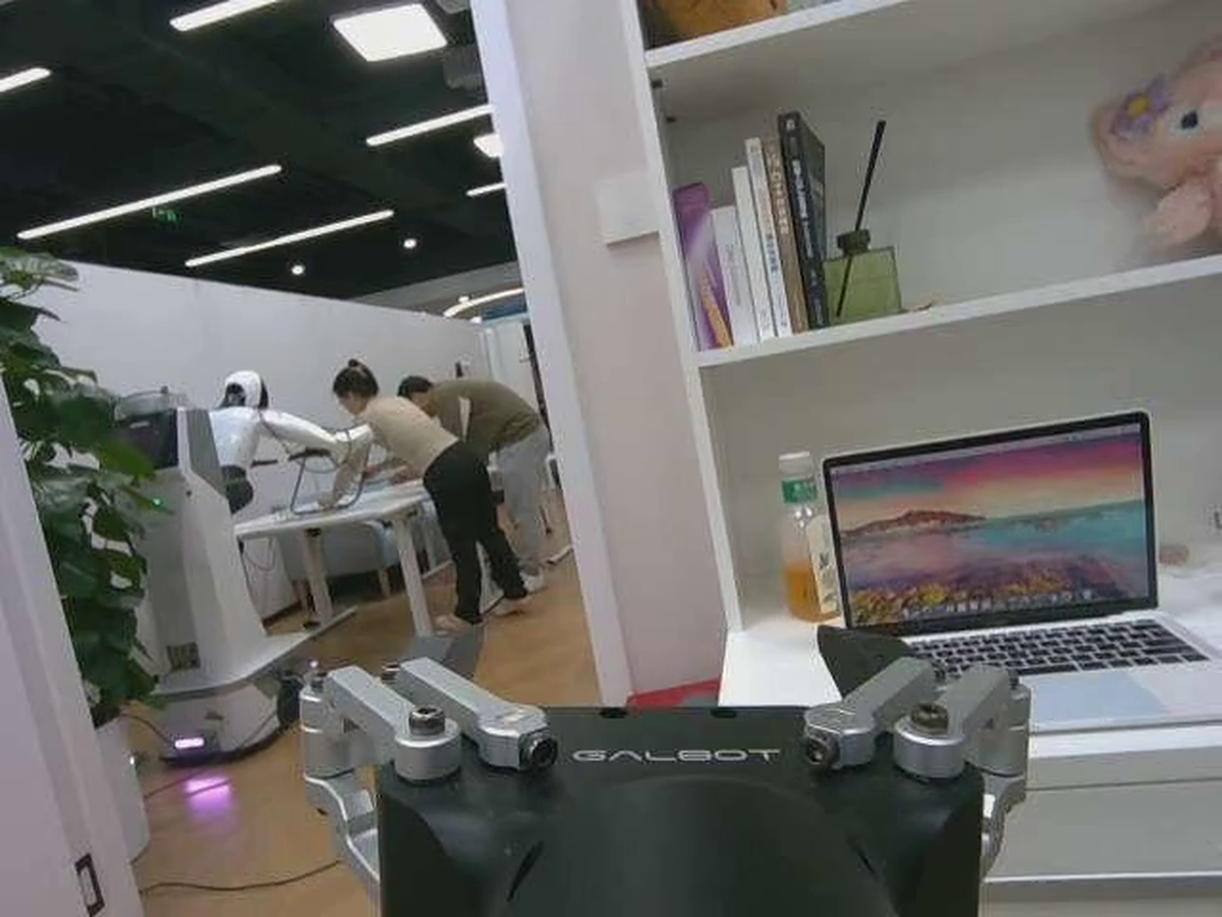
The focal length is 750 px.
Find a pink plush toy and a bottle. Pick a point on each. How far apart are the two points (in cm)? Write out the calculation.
Pink plush toy: pixel (1159, 134), depth ≈ 91.5 cm
Bottle: pixel (804, 553), depth ≈ 89.8 cm
Difference in the image plane ≈ 67.7 cm
Depth difference = 91.5 − 89.8 = 1.7 cm
Straight-line distance = √(difference in the image plane² + depth difference²) = √(67.7² + 1.7²) = 67.7 cm
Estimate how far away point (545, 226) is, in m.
1.139
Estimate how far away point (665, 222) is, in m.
0.869
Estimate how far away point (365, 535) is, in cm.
473.0
